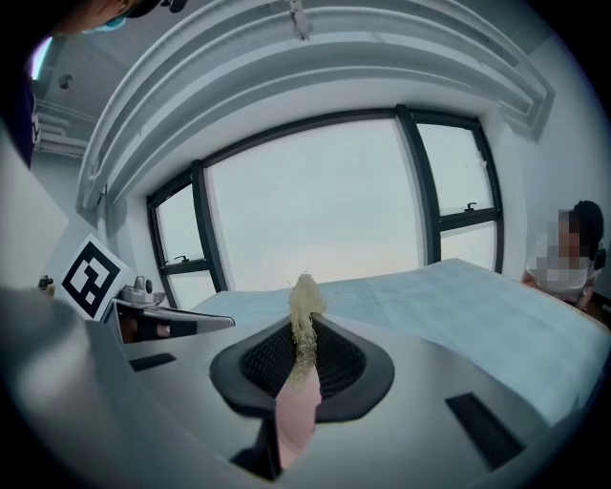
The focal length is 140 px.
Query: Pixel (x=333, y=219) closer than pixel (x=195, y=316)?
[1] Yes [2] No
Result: [2] No
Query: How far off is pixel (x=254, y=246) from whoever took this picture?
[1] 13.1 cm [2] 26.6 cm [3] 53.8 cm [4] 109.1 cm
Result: [4] 109.1 cm
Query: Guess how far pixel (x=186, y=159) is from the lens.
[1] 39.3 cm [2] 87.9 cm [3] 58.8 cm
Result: [2] 87.9 cm
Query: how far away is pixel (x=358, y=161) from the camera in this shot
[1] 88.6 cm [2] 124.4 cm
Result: [1] 88.6 cm
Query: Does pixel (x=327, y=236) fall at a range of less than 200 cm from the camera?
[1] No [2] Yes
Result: [2] Yes
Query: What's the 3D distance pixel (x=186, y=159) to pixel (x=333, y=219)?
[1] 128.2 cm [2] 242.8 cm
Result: [1] 128.2 cm
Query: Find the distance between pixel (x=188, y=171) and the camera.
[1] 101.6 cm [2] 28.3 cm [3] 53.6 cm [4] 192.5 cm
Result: [1] 101.6 cm
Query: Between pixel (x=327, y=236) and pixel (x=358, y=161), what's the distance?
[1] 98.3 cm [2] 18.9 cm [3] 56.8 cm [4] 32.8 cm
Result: [3] 56.8 cm
